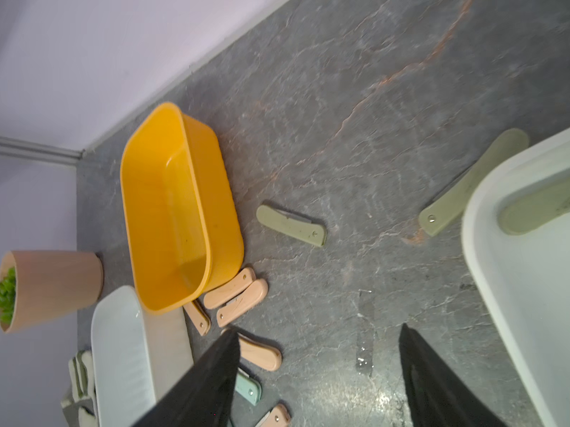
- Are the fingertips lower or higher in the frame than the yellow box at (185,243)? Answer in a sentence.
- The fingertips are lower in the frame.
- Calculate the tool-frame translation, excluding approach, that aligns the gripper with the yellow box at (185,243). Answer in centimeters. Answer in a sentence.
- Aligning the claw with the yellow box at (185,243) in the gripper's frame takes 20.1 cm to the left and 12.0 cm down.
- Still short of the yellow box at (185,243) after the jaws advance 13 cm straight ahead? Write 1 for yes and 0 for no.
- 1
